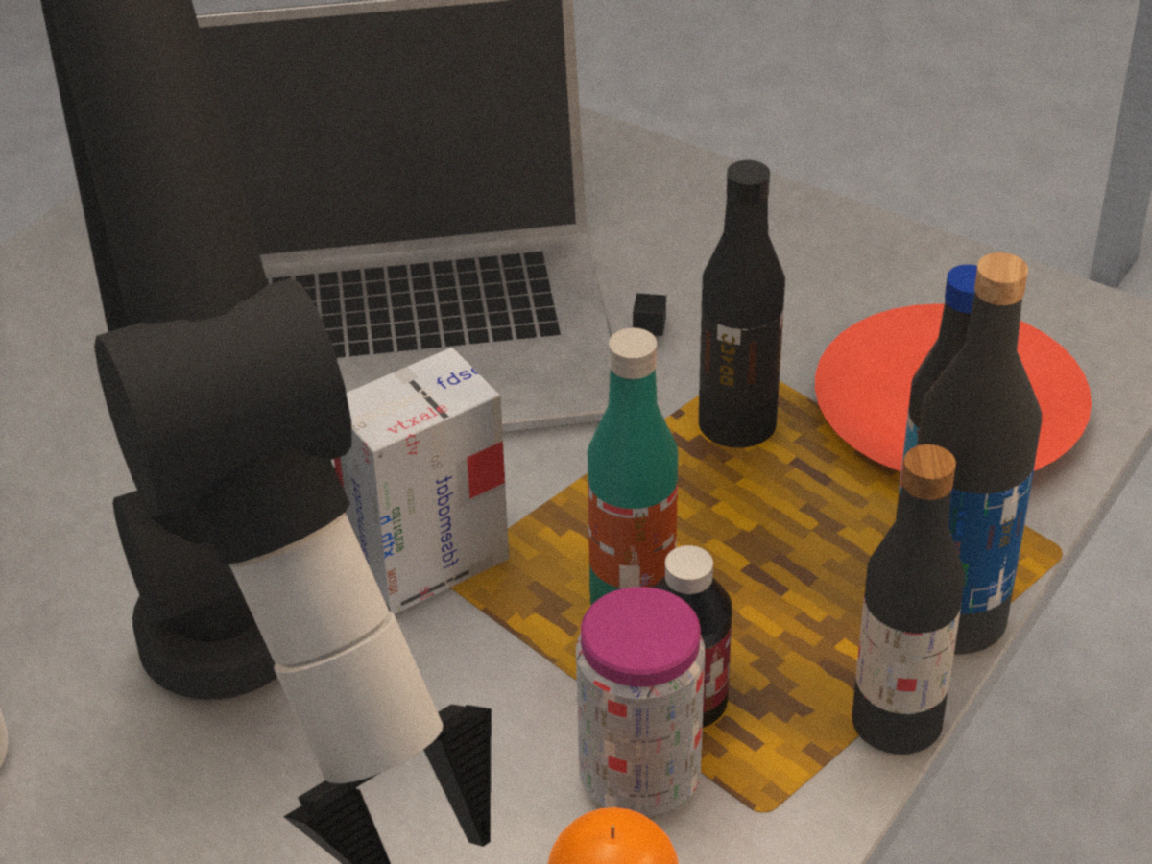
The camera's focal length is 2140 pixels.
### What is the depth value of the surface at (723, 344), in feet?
5.1 ft

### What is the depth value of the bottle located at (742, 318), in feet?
5.0 ft

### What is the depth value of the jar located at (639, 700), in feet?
4.2 ft

